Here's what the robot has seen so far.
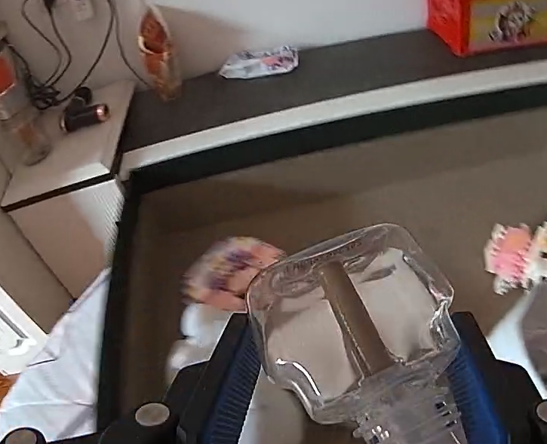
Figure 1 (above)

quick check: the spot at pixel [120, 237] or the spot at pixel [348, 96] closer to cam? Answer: the spot at pixel [120, 237]
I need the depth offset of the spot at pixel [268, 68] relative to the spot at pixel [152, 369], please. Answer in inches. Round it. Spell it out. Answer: thirty-five inches
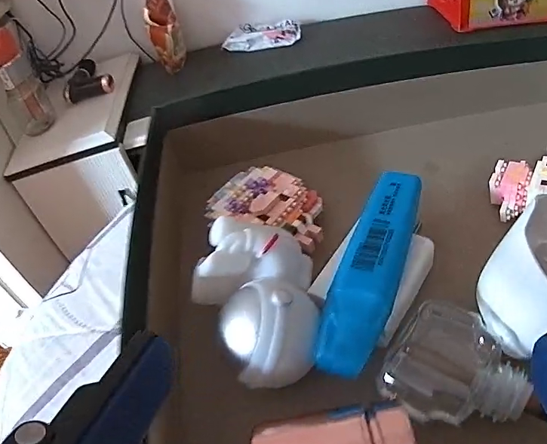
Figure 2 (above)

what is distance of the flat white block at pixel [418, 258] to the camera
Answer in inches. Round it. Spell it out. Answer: eight inches
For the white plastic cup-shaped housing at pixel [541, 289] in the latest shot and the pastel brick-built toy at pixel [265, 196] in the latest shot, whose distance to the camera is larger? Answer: the pastel brick-built toy
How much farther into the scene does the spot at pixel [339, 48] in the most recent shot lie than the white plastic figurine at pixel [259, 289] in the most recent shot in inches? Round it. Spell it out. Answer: thirty-four inches
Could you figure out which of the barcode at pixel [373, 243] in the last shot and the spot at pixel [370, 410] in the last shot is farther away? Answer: the barcode at pixel [373, 243] in the last shot
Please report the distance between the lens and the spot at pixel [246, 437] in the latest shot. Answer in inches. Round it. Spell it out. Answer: seven inches
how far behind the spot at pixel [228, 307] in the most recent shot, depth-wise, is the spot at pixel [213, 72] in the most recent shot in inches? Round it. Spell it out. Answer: thirty-five inches
